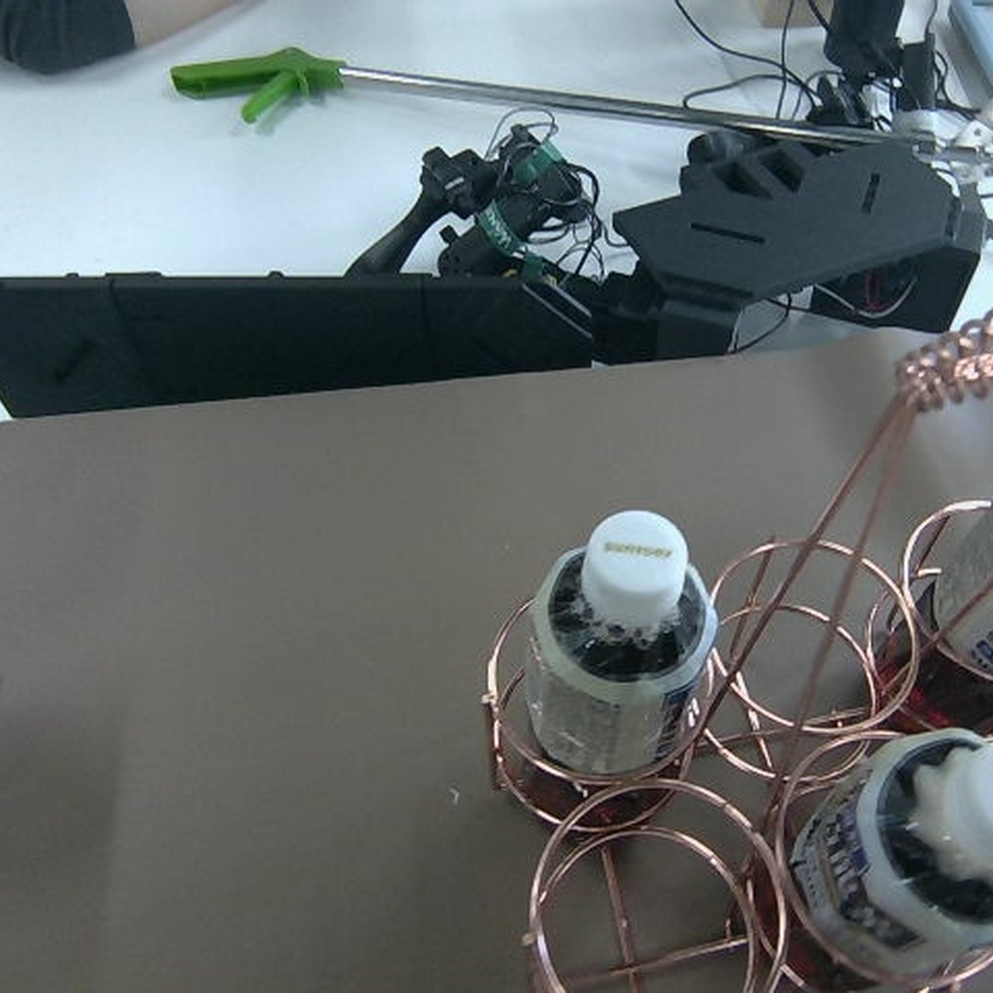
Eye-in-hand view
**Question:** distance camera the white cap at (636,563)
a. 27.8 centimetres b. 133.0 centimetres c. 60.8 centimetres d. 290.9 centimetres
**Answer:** a

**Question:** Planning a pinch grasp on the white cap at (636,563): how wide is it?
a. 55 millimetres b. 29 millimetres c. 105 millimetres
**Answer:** b

